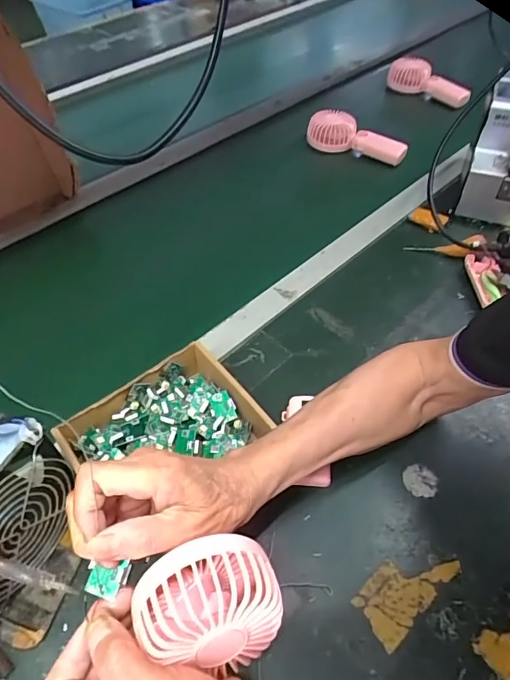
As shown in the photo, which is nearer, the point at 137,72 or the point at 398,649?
the point at 398,649

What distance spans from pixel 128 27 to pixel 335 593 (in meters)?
1.33

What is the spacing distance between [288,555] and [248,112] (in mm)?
796

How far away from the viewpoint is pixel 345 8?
1.25 metres

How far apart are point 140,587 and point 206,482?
0.230ft

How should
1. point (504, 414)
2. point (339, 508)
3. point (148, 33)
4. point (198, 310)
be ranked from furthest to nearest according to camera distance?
point (148, 33) → point (198, 310) → point (504, 414) → point (339, 508)

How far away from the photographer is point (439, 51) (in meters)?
1.12

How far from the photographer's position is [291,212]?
0.74 m

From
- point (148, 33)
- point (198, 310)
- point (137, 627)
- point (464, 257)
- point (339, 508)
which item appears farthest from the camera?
point (148, 33)

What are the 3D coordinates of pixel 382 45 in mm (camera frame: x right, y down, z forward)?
(347, -799, 1235)

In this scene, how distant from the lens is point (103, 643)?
24.9cm

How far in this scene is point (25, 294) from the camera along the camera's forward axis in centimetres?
62.2

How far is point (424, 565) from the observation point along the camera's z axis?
0.39 meters

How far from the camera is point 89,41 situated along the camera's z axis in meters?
1.12

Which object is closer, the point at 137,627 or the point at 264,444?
the point at 137,627

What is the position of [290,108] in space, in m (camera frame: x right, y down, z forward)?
(0.070, -0.460, 0.903)

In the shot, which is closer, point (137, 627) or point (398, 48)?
point (137, 627)

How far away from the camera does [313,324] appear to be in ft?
1.83

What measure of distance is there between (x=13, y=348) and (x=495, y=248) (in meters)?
0.65

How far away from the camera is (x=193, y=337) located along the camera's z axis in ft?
2.45

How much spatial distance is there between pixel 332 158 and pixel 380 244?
0.785 feet

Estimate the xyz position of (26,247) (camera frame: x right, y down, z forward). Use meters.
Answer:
(-0.332, -0.135, 0.660)

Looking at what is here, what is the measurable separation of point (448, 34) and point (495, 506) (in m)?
1.16
